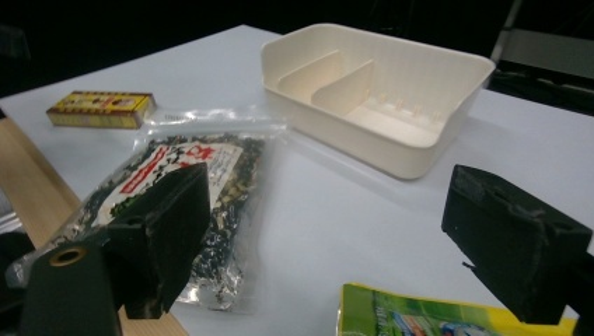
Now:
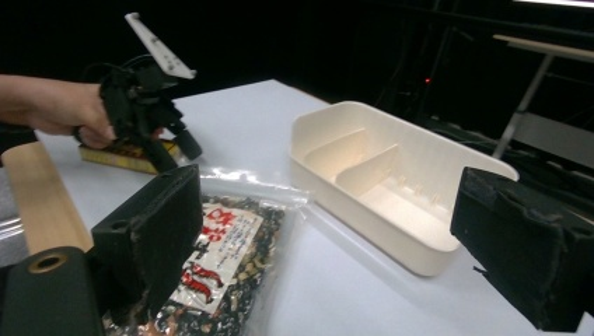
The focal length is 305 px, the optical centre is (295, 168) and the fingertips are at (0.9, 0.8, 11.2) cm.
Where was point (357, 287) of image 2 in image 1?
[344, 198]
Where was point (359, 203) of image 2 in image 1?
[338, 119]
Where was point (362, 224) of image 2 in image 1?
[343, 140]
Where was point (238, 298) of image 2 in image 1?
[224, 218]
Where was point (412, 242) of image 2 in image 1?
[396, 147]
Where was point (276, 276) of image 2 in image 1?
[261, 196]
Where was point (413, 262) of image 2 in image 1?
[399, 168]
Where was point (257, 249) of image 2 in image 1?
[239, 175]
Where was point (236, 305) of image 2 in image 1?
[222, 224]
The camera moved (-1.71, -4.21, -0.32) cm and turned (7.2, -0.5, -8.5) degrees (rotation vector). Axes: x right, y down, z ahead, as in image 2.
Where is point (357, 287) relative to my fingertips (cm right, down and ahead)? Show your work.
In image 1: (344, 198)
Lens distortion: small
With the camera's turn undone = (344, 198) rotated by (-7.2, 0.5, 8.5) degrees = (340, 245)
Shift in y = 245 - 287 = -42 px
Pixels from centre = 245 - 168 = 77 px
Depth = (focal length * move down - pixels from centre * move ahead) / shift = (305 * (-4.21) - 77 * (-0.32)) / (-42) = (-1284.05 - (-24.64)) / (-42) = -1259.41 / (-42) = 30.0 cm
Right of the camera = (x - centre x) * depth / focal length = (357 - 295) * 30.0 / 305 = 6.1 cm
Down from the camera = (y - centre y) * depth / focal length = (287 - 168) * 30.0 / 305 = 11.7 cm
Offset = (right, down, depth) - fingertips = (6.1, 11.7, 30.0) - (0.9, 0.8, 11.2) = (5.2, 10.9, 18.8) cm
Between the fingers? no
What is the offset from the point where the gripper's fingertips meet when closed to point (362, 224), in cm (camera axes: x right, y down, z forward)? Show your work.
In image 1: (343, 140)
Lens distortion: small
With the camera's turn undone = (343, 140) rotated by (-7.2, 0.5, 8.5) degrees = (346, 186)
Shift in y = 186 - 224 = -38 px
Pixels from centre = 186 - 168 = 18 px
Depth = (focal length * move down - pixels from centre * move ahead) / shift = (305 * (-4.21) - 18 * (-0.32)) / (-38) = (-1284.05 - (-5.76)) / (-38) = -1278.29 / (-38) = 33.6 cm
Right of the camera = (x - centre x) * depth / focal length = (362 - 295) * 33.6 / 305 = 7.4 cm
Down from the camera = (y - centre y) * depth / focal length = (224 - 168) * 33.6 / 305 = 6.2 cm
Offset = (right, down, depth) - fingertips = (7.4, 6.2, 33.6) - (0.9, 0.8, 11.2) = (6.5, 5.4, 22.4) cm
Between the fingers? no
